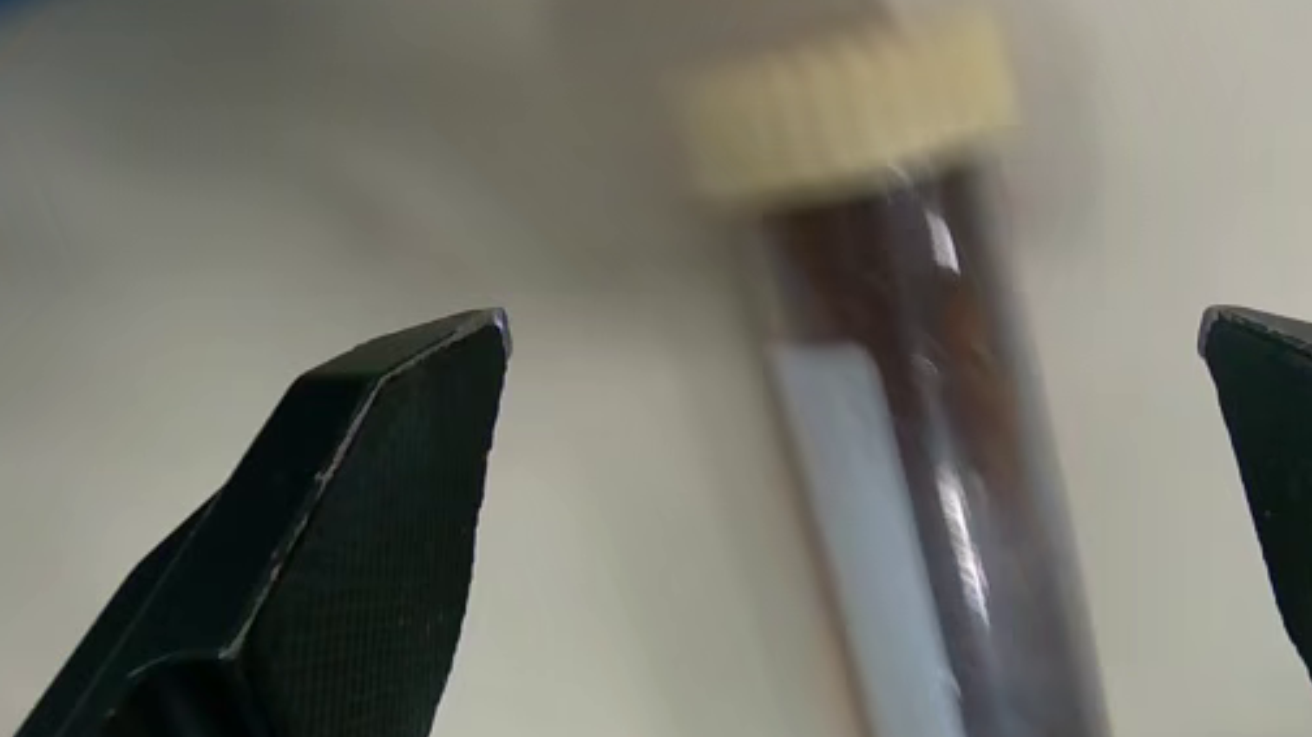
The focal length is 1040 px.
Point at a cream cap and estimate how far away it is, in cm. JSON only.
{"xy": [829, 118], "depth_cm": 10.5}
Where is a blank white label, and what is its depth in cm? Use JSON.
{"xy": [829, 381], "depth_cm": 11.3}
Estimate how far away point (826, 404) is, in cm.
11.4
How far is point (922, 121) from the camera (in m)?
0.106
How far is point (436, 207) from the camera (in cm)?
11.8
